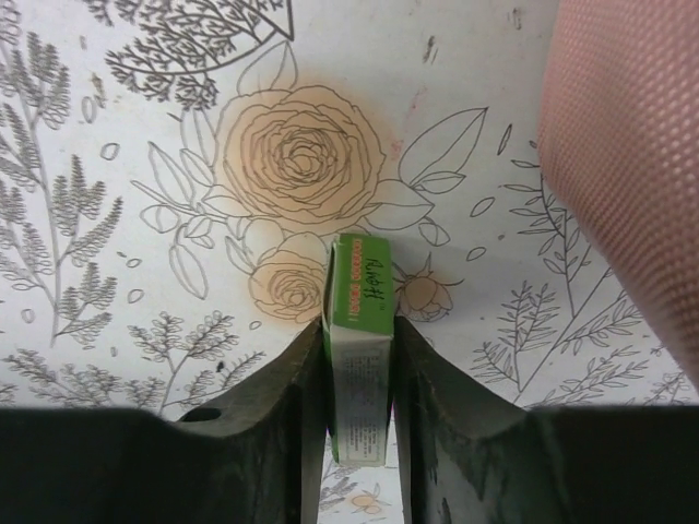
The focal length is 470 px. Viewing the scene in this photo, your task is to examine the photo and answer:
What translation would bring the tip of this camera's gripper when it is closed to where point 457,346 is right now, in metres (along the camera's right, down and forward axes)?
(0.033, 0.008, 0.009)

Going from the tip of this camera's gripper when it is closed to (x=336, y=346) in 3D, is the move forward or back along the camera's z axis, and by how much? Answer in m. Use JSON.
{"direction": "back", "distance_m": 0.037}

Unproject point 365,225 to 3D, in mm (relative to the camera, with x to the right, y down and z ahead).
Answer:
(4, -10, 128)

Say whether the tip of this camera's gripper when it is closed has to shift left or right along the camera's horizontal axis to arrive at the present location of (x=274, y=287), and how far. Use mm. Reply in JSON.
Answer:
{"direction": "left", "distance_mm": 26}

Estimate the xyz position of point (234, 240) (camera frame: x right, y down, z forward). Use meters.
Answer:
(-0.032, -0.006, 0.131)

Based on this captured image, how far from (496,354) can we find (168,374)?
0.115m

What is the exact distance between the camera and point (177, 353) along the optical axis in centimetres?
16.1

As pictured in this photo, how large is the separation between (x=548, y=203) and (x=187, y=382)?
0.439ft

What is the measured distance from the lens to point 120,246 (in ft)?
0.435

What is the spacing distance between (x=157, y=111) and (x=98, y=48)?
1.6 centimetres

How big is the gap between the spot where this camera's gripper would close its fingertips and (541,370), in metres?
0.070

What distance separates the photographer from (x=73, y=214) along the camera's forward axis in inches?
4.97

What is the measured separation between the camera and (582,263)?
0.135m

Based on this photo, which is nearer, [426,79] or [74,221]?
[426,79]

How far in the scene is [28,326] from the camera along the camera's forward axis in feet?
0.500

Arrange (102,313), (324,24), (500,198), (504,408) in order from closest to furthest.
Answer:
(504,408)
(324,24)
(500,198)
(102,313)

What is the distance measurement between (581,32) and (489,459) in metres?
0.078

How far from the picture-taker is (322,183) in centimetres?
12.0

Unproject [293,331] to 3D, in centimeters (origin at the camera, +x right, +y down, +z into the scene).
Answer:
(-1.8, 2.2, 15.3)

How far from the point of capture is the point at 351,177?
119mm

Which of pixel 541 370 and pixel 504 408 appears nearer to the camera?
pixel 504 408

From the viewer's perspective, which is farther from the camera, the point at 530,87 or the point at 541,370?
the point at 541,370

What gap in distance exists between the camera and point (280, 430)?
6.8cm

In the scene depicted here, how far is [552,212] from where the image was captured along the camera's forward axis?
0.410 ft

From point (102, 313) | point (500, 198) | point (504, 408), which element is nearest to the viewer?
point (504, 408)

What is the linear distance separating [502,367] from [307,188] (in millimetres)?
96
